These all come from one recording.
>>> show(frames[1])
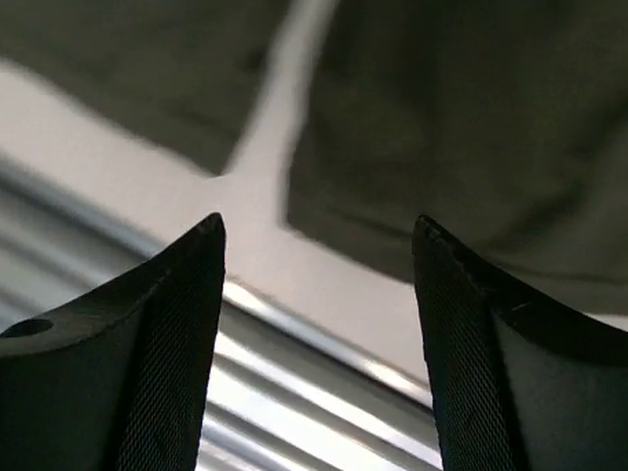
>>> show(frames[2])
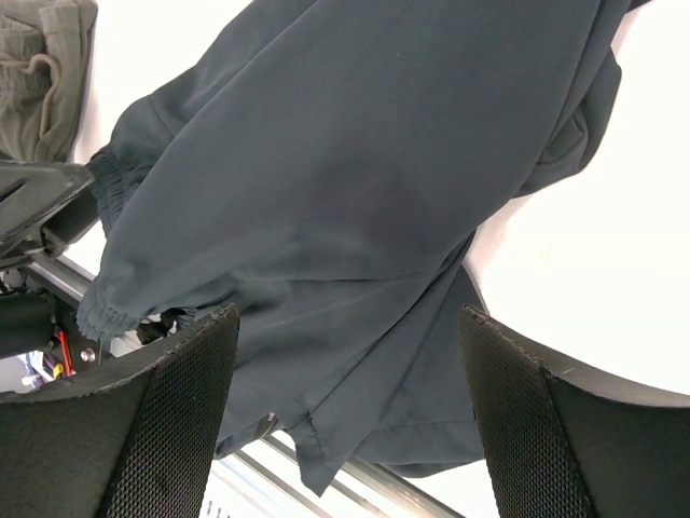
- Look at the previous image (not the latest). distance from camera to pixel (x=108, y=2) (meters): 0.218
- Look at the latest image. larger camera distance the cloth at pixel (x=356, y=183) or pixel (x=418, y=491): pixel (x=418, y=491)
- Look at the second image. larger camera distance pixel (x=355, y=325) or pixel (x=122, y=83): pixel (x=122, y=83)
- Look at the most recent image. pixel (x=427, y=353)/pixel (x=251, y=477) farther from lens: pixel (x=251, y=477)
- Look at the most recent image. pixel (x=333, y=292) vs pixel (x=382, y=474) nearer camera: pixel (x=333, y=292)
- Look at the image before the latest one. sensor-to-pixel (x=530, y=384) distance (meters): 0.071
